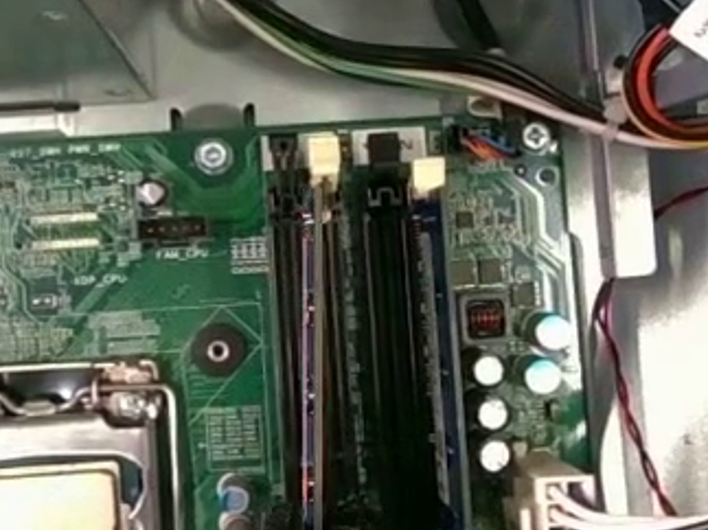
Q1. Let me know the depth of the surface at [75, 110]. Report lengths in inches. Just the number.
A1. 7.6

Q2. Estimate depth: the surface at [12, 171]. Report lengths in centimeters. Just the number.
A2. 18.9

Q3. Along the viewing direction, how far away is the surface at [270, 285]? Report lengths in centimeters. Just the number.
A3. 19.3

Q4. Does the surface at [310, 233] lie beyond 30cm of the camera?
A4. Nope

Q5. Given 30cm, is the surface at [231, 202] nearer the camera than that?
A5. Yep

